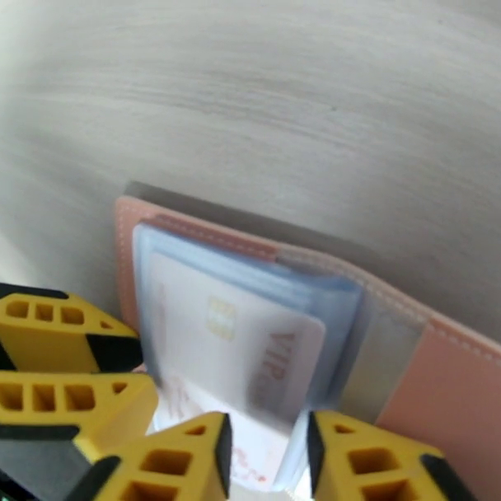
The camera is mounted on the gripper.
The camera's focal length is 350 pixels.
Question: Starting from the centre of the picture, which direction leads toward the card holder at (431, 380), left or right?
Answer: right

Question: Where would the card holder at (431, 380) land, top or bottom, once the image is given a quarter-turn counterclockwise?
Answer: top

